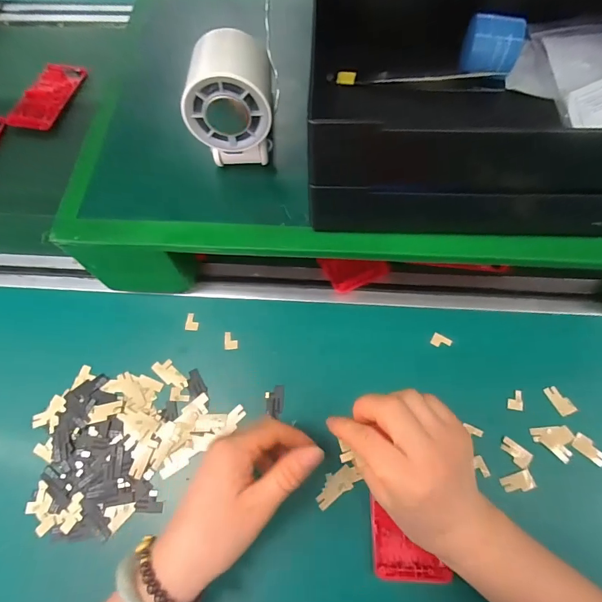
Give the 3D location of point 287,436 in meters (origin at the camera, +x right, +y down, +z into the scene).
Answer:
(-0.010, 0.101, 0.292)

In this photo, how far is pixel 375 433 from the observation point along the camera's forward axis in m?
0.247

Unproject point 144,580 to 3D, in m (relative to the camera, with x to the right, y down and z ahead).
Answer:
(-0.094, 0.167, 0.232)

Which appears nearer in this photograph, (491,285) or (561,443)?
(561,443)

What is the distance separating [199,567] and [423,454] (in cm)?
15.3

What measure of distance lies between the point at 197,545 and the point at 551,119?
365 millimetres

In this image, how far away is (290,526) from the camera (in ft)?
1.095

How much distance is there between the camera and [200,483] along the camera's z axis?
255 millimetres

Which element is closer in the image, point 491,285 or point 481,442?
point 481,442

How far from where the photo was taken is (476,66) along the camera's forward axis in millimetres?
272

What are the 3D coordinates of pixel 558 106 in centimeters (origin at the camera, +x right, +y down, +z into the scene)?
(17.7, -13.4, 26.8)

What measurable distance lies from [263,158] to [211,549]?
289 mm

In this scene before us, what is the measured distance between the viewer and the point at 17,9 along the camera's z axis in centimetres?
60.1

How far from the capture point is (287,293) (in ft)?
1.422

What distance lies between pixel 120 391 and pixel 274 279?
0.193 m

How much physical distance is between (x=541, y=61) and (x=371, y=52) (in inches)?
4.92

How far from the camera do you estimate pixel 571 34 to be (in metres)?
0.285

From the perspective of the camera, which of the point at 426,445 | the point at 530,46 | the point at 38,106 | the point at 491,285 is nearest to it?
the point at 426,445

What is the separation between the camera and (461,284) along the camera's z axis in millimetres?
429

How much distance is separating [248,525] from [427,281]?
30.0cm

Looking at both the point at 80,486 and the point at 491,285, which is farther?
the point at 491,285

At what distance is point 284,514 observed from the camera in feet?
1.105

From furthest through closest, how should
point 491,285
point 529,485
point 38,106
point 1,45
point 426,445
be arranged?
point 1,45
point 38,106
point 491,285
point 529,485
point 426,445
